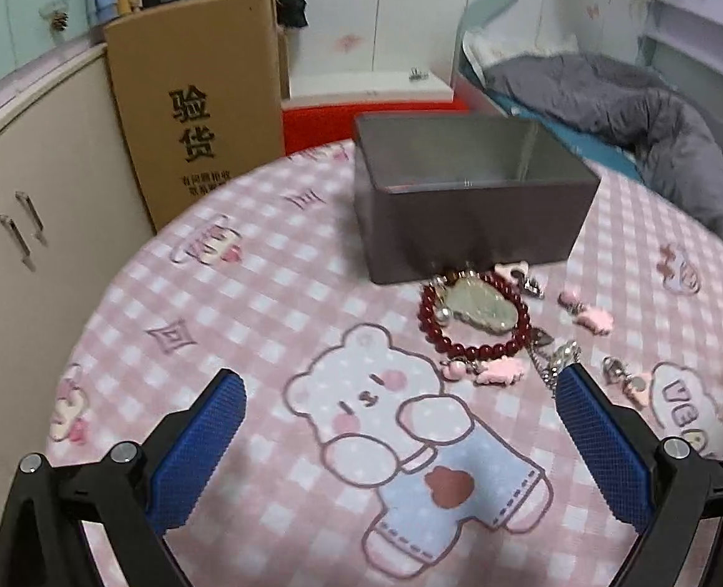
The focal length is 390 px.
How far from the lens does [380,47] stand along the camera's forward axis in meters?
1.420

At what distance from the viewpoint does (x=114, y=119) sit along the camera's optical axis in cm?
81.6

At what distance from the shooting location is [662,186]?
0.730 m

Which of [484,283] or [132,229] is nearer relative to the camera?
[484,283]

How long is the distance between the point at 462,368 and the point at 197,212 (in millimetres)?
226

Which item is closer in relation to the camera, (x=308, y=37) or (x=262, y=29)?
(x=262, y=29)

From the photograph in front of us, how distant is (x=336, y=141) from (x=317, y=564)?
1414mm

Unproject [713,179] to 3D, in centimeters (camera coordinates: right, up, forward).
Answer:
(78.7, 24.1, 56.8)

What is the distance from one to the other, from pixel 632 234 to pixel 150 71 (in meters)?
1.039

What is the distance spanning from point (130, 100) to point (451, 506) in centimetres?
109.3

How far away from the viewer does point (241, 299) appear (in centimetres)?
22.3

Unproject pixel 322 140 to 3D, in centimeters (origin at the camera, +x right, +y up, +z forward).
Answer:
(-15.4, 56.4, 135.4)

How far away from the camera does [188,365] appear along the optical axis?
193mm

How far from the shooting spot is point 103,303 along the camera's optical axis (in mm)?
218

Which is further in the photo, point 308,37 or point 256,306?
point 308,37

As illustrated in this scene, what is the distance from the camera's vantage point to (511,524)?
13.7 cm

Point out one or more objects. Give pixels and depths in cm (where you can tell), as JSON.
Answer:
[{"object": "box", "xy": [471, 201], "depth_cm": 19.2}, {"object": "bracelet", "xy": [474, 323]}]

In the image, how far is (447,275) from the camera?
23.0cm
